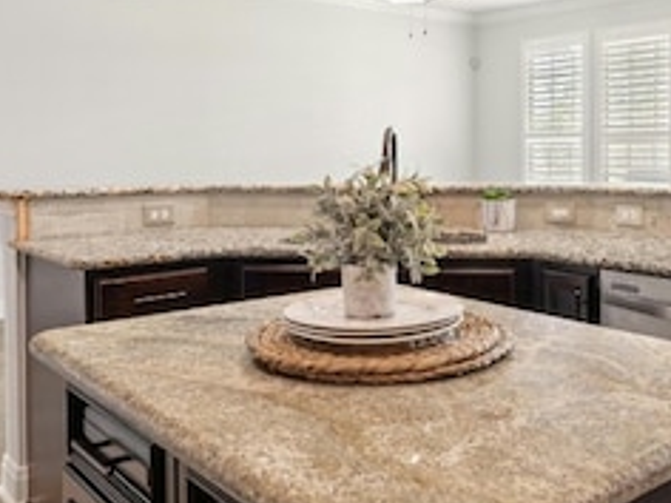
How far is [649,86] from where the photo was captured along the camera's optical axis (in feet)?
21.7

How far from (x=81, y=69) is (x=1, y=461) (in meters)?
3.64

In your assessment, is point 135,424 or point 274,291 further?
point 274,291

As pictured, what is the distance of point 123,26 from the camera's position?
642 cm

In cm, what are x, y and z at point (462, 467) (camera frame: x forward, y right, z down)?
(94, 16, 25)

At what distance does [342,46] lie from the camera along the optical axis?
298 inches

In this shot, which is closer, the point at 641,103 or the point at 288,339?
the point at 288,339

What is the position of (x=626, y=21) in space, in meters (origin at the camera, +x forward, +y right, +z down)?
(6.73, 2.74, -2.16)

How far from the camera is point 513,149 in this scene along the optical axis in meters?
8.17

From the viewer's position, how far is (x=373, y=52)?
25.5ft

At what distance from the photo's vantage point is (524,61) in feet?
25.8

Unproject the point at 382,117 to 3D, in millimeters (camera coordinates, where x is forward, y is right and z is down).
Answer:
(7927, 530, -1395)

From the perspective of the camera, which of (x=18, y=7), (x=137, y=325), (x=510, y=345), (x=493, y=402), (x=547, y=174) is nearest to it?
(x=493, y=402)

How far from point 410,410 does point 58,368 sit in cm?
70

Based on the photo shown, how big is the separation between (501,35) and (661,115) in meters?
2.23

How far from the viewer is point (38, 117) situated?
6165 mm

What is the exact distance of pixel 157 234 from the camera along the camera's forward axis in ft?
10.6

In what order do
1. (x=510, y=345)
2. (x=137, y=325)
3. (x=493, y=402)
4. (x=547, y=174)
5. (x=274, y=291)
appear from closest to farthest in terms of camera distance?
1. (x=493, y=402)
2. (x=510, y=345)
3. (x=137, y=325)
4. (x=274, y=291)
5. (x=547, y=174)

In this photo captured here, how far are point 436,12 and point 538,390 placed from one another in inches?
293

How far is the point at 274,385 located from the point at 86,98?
18.1 ft

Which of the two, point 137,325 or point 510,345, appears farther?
point 137,325

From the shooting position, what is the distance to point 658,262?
218cm

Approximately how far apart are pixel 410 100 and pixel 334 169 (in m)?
1.19
